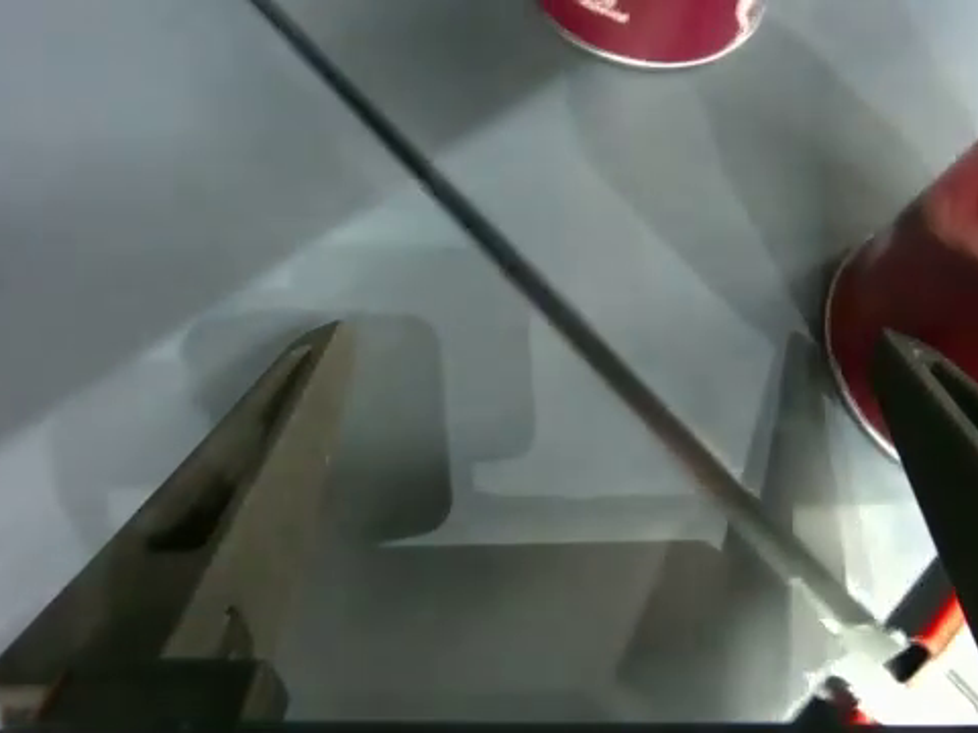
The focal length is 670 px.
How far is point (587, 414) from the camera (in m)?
0.143
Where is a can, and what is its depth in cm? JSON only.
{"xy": [653, 33], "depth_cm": 16.9}
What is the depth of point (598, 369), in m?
0.147
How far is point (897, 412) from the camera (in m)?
0.117
